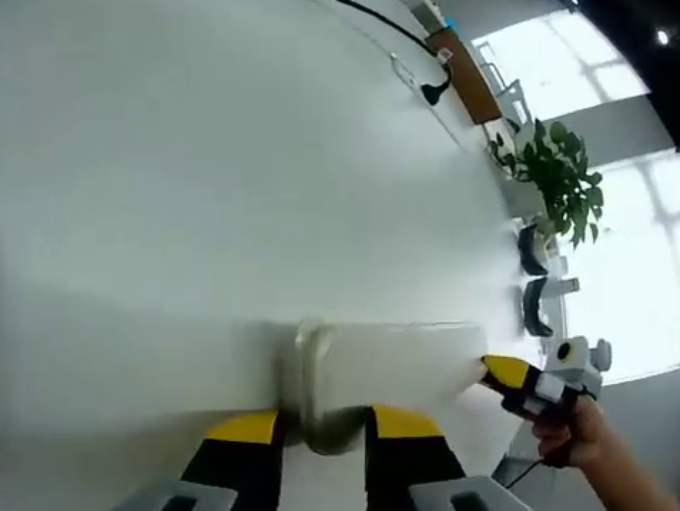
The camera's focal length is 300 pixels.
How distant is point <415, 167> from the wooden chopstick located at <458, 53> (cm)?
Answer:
Can't see any wooden chopstick.
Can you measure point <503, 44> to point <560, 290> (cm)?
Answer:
402.6
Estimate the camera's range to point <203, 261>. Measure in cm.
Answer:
11.5
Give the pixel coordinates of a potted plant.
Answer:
<553, 184>
